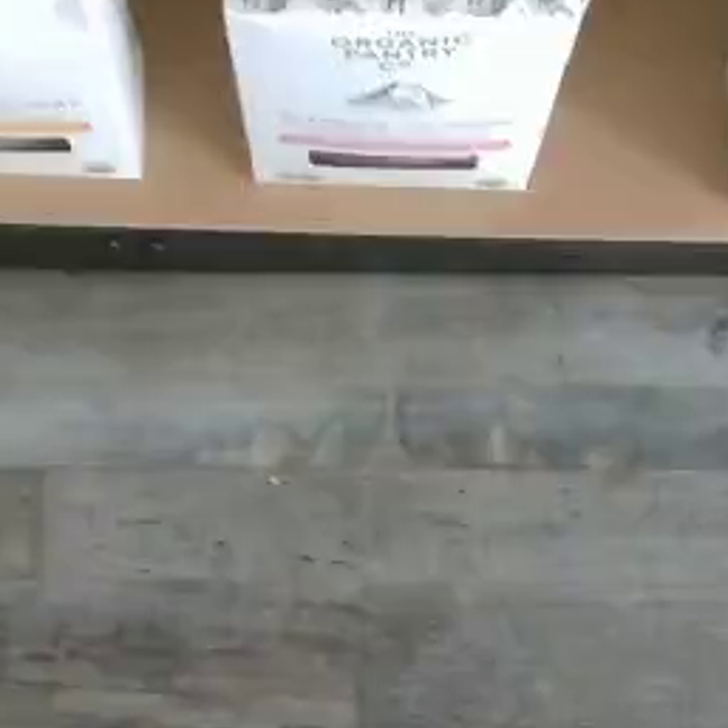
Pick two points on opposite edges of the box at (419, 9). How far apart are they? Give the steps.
Actual span: about 12.0 cm
Edges: (223, 6), (583, 12)
Apparent span = sqrt((583 - 223)^2 + (12 - 6)^2) = 360 px
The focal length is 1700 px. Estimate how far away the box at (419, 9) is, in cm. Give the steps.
Depth = focal length * actual span / apparent span = 1700 * 12.0 / 360 = 56.7 cm
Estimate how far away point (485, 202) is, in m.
0.747
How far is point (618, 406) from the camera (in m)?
0.805
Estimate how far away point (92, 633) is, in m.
0.791
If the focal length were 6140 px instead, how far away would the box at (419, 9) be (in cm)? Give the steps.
Depth = focal length * actual span / apparent span = 6140 * 12.0 / 360 = 204.7 cm
